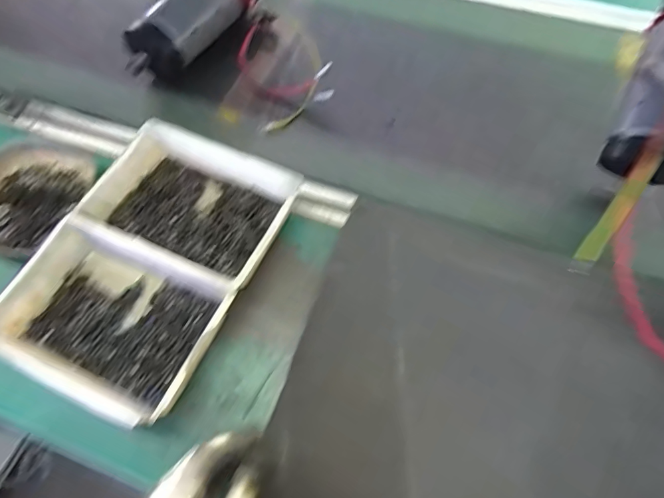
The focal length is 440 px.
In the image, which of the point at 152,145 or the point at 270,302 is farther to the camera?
the point at 152,145

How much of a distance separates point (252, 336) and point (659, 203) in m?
0.47

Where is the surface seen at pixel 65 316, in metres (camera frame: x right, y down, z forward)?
(-0.274, 0.068, 0.454)

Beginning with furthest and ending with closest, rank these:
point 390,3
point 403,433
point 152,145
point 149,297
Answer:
point 390,3
point 152,145
point 149,297
point 403,433

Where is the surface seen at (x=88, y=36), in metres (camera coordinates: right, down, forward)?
(-0.365, -0.319, 0.640)

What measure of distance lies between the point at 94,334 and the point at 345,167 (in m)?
0.33

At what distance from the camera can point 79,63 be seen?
625 mm

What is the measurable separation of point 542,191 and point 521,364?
0.20 meters

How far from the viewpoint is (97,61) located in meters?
0.64

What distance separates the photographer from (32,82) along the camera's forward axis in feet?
1.94

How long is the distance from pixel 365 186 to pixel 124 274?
0.29 meters

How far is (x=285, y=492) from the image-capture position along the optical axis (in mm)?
393

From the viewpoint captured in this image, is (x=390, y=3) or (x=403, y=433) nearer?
(x=403, y=433)

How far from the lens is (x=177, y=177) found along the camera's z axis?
1.723ft

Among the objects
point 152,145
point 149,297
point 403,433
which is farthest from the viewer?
point 152,145

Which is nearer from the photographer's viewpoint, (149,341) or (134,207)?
(149,341)

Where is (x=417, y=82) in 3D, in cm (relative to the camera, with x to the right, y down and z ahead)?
(11.9, -23.1, 60.2)

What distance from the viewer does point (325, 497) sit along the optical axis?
0.40 metres

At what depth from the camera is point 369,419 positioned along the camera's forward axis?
42.7 centimetres

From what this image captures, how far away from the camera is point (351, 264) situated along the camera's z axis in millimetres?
460

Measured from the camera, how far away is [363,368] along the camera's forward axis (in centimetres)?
44.0

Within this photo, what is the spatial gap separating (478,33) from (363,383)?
0.56 m

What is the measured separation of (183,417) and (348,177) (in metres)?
0.31
